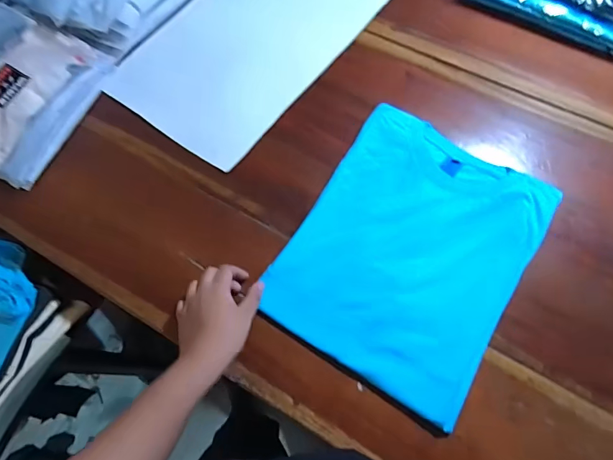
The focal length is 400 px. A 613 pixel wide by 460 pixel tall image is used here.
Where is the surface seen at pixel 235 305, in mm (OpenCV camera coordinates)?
(-82, 87, 457)

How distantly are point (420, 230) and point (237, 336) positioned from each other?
272 mm

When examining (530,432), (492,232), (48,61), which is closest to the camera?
(530,432)

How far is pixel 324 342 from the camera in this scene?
1.580 feet

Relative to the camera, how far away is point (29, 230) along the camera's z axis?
57.0cm

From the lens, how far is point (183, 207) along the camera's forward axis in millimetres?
561

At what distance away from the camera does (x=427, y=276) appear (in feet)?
1.665

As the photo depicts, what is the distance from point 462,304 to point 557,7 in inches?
20.21

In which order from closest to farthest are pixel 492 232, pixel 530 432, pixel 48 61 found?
pixel 530 432, pixel 492 232, pixel 48 61

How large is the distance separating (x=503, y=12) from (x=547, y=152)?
0.871 ft

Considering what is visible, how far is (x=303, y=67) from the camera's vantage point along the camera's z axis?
2.152 feet

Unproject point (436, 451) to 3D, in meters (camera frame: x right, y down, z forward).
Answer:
(0.145, 0.246, 0.443)

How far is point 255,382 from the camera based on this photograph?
0.477 metres

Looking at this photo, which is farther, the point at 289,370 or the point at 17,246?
the point at 17,246

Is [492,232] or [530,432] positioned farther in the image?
[492,232]

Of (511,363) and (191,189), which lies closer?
(511,363)

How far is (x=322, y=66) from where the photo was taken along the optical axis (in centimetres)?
65.5

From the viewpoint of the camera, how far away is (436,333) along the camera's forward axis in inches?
19.01

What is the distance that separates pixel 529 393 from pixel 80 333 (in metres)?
1.046

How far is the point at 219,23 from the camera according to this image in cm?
70.7

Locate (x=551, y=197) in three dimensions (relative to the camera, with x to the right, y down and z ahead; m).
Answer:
(0.324, -0.042, 0.528)

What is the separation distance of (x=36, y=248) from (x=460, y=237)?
584mm

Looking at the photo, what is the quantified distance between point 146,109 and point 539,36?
2.106ft
